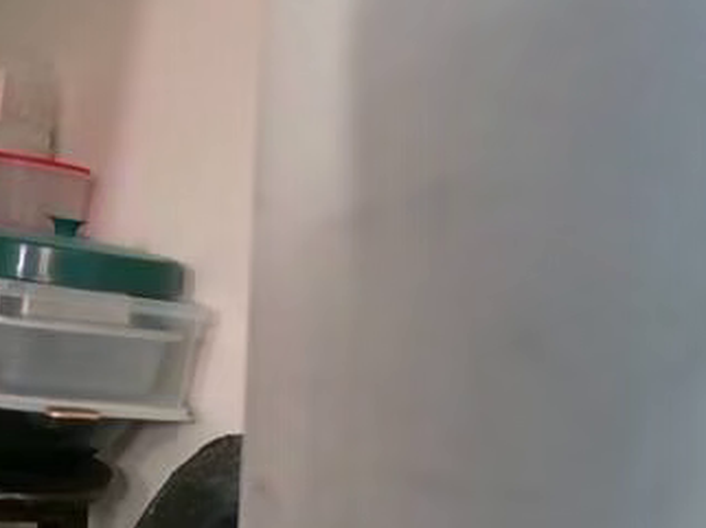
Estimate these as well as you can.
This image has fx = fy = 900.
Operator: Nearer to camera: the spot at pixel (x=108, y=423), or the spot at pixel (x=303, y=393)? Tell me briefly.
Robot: Closer: the spot at pixel (x=303, y=393)
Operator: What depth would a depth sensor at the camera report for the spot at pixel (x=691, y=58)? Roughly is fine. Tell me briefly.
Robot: Approximately 5 cm.
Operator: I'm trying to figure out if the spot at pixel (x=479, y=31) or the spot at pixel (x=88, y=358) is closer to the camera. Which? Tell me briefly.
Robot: The nearer one is the spot at pixel (x=479, y=31).
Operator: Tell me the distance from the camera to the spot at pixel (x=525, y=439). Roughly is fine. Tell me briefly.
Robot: The camera is 6 cm from the spot at pixel (x=525, y=439).
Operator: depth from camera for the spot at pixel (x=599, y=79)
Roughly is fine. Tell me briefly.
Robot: Maybe 5 cm.
